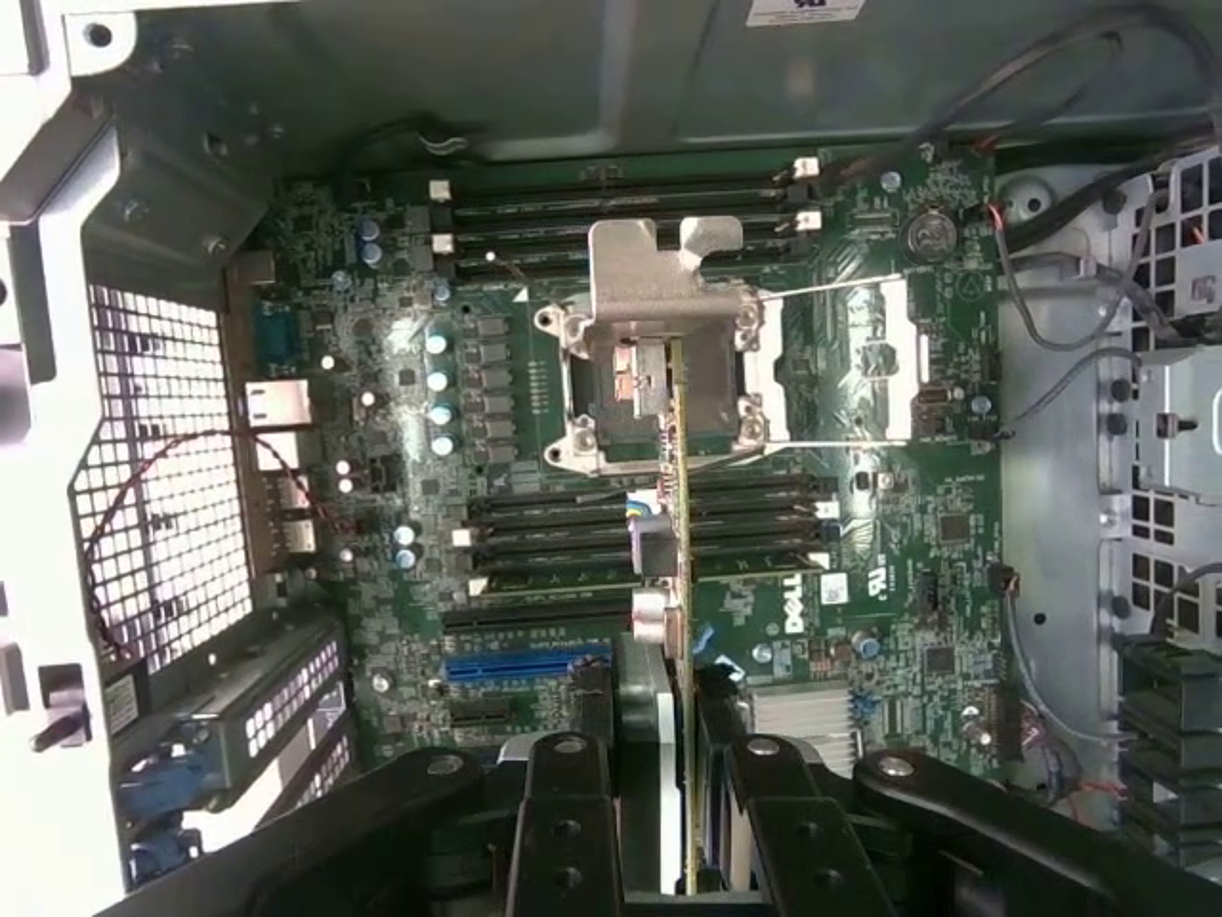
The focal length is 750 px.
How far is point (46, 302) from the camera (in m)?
0.176
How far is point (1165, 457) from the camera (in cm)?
24.1
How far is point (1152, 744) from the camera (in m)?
0.271
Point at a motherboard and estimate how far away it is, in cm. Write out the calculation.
Position in the image: (468, 440)
Opposite edges: (267, 485), (998, 456)
Span in the image = √((998 - 267)² + (485 - 456)²) = 732 px
Actual span ≈ 30.4 cm
Distance from the camera = focal length · actual span / span in the image = 750 · 30.4 / 732 = 31.1 cm
